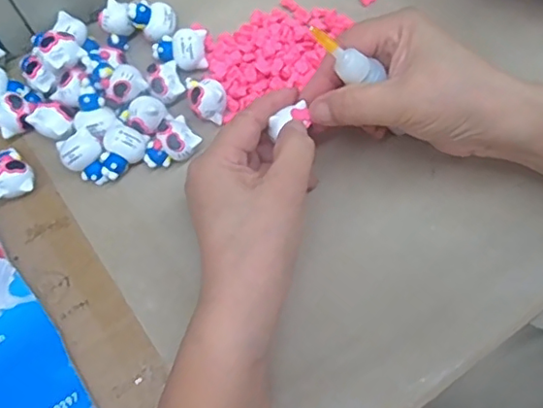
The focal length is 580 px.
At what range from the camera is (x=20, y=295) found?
336mm

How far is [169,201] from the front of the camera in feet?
1.17

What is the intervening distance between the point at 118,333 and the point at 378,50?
0.713 feet

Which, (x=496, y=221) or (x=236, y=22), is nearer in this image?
(x=496, y=221)

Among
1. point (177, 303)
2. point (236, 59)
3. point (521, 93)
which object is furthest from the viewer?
point (236, 59)

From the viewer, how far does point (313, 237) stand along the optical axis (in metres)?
0.34

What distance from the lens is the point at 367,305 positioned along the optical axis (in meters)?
0.34

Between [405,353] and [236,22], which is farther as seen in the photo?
[236,22]

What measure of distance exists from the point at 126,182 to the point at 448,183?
19.9cm

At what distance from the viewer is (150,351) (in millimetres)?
330

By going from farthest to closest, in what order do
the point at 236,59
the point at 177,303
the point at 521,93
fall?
the point at 236,59 > the point at 177,303 > the point at 521,93

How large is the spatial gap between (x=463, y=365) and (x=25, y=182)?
278mm

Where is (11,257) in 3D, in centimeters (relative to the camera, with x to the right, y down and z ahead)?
(-15.6, 3.2, 34.5)

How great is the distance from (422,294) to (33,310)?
227 mm

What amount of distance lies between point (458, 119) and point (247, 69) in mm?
144

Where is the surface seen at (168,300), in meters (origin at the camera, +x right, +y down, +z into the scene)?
(-0.061, 0.057, 0.337)

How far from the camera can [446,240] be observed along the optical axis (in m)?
0.35

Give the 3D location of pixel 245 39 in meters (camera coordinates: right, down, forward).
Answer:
(-0.017, -0.111, 0.387)

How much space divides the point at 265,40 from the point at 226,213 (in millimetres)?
148

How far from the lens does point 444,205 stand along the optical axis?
35.4cm

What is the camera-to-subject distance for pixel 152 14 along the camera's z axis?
38.1 centimetres

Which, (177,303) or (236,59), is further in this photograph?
(236,59)

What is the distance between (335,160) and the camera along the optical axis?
1.157ft
